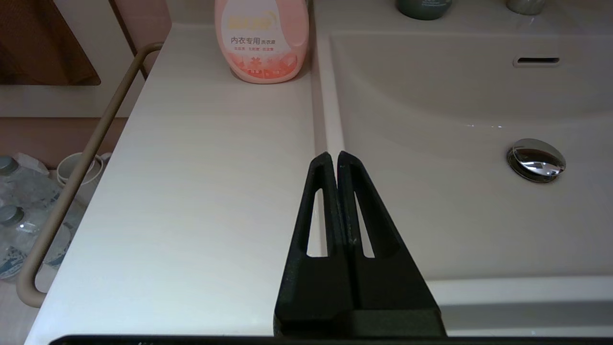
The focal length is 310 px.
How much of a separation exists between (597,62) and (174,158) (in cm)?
61.2

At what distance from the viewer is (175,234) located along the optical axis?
31.0 centimetres

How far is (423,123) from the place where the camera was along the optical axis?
489 mm

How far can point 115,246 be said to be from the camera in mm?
301

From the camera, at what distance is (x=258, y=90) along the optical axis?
441 mm

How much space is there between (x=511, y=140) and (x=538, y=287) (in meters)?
0.303

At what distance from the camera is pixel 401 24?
17.57 inches

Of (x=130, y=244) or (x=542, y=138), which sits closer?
(x=130, y=244)

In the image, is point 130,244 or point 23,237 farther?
point 23,237

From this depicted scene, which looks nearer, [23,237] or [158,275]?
[158,275]

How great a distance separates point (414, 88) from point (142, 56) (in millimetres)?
459

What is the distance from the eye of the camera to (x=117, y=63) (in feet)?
1.958

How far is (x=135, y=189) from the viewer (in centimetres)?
34.0

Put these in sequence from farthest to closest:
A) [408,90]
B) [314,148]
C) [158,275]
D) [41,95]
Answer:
[41,95]
[408,90]
[314,148]
[158,275]

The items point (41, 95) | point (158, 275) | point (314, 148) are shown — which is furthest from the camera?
point (41, 95)

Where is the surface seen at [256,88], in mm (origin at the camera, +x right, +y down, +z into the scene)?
(-72, -126, 442)

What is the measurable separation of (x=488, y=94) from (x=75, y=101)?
2.595 ft

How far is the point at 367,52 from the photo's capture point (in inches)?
17.58

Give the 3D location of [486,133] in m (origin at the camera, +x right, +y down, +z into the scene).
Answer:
(0.274, -0.066, 0.470)

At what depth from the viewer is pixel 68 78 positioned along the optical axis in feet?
1.907

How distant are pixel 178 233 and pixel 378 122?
311 mm

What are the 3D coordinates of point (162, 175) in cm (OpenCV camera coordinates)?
(-16.6, -0.2, 35.2)

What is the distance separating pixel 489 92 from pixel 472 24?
10.5 cm
